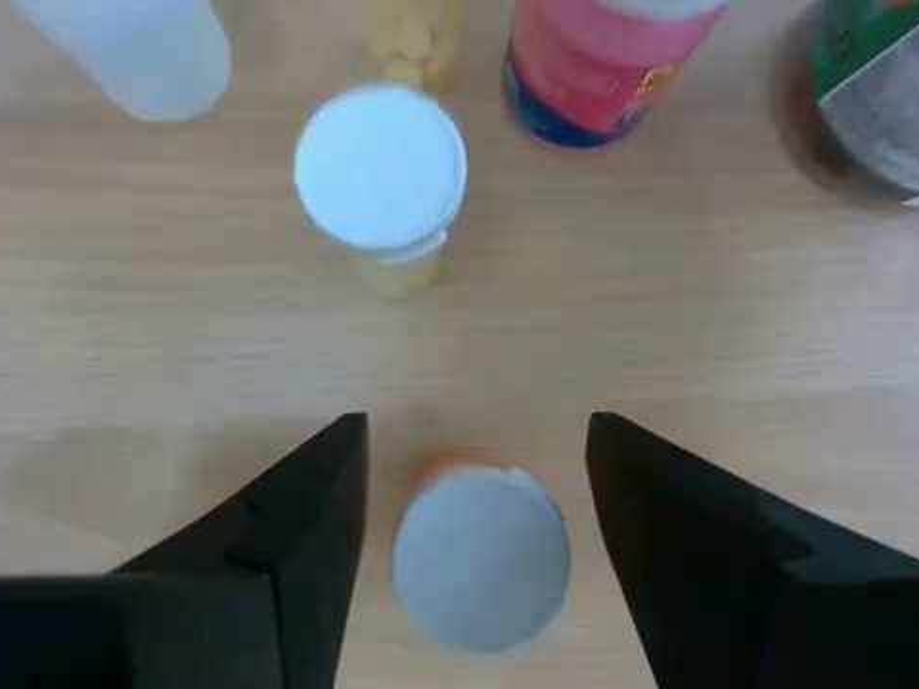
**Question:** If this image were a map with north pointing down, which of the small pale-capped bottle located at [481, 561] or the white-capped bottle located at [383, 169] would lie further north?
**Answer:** The small pale-capped bottle

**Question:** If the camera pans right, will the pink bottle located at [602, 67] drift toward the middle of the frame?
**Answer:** Yes

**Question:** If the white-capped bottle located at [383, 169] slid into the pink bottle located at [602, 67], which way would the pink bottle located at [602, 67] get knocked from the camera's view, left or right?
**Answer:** Right

